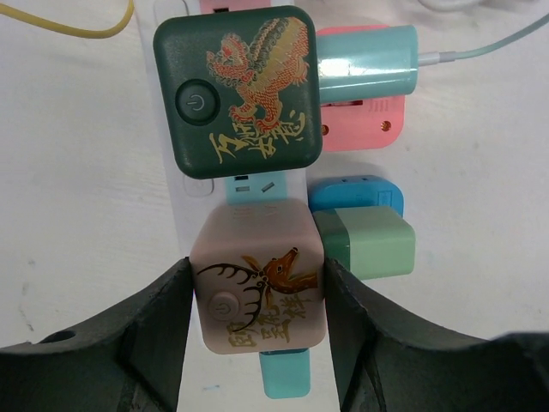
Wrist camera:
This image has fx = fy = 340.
Hey, is the mint charger located at <365, 241> within 30 mm of your fingertips right now? Write 1 for yes and 0 for no.
Answer:
0
How far is the plug located at <257, 280> from the end effector fingertips? Reply in plain English.
Answer:
The plug located at <257, 280> sits 18 mm from the gripper's fingertips.
If the end effector travels 100 mm straight along where it's pointed, does it stop short of the socket located at <197, 199>? Write 1 for yes and 0 for no.
Answer:
0
How far forward must the end effector still travel before its fingertips draw level with the teal charger located at <365, 63>? Reply in plain English.
Answer:
The remaining forward travel before the fingers are even with the teal charger located at <365, 63> is 66 mm.
How far must the arm move sideways so the gripper is aligned with the dark green cube located at <236, 85>? Reply in plain English.
Answer:
Compared with the fingertips, the dark green cube located at <236, 85> sits off to the side by 7 mm to the left.
What lateral offset separates the socket located at <197, 199> from the gripper's fingertips? Reply in plain English.
Answer:
The lateral offset of the socket located at <197, 199> from the gripper fingertips is 45 mm to the left.
Is the teal charger located at <365, 63> to the gripper's left or to its right? Reply in plain English.
Answer:
Relative to the end effector, the teal charger located at <365, 63> falls on the right.
